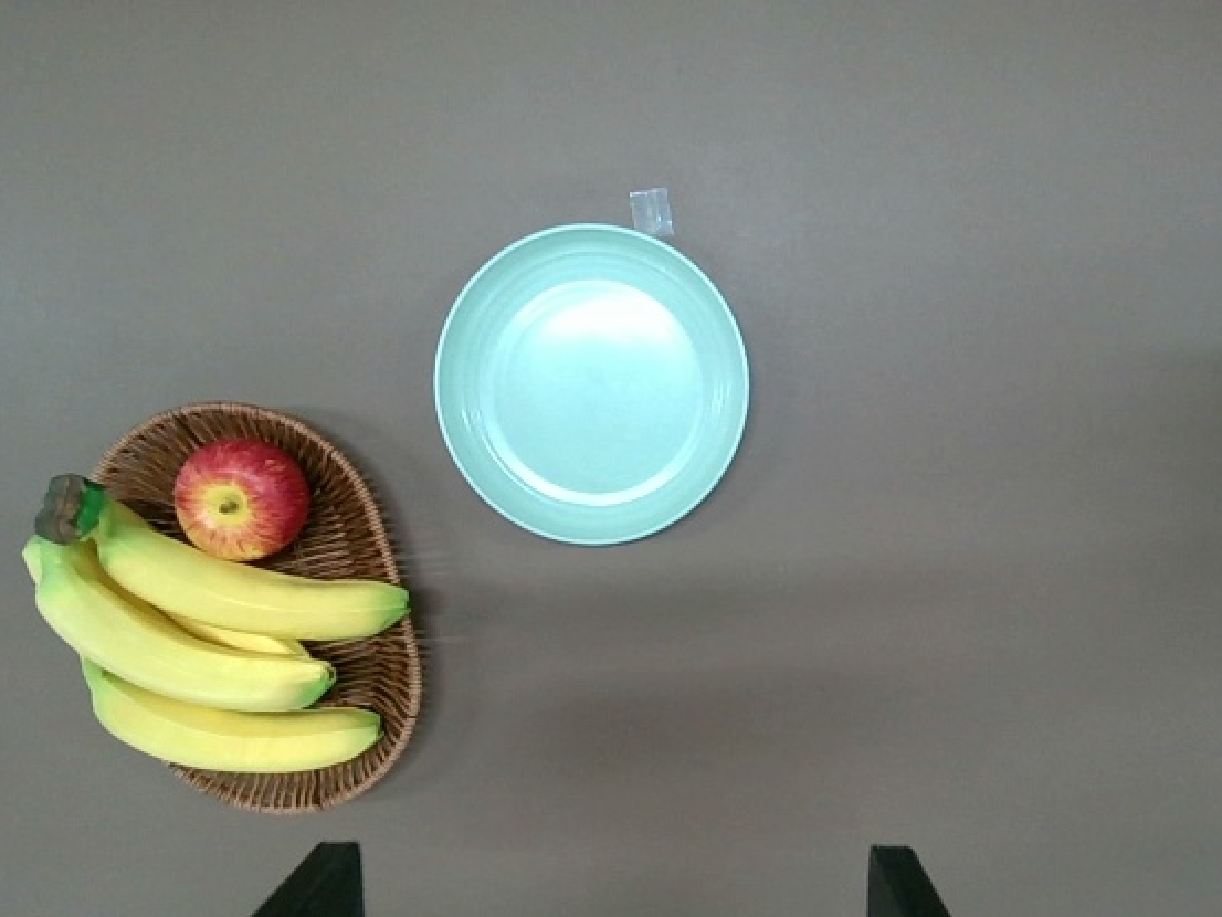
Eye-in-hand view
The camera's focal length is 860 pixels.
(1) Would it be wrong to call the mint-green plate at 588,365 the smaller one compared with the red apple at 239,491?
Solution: Yes.
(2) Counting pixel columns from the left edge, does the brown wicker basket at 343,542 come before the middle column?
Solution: Yes.
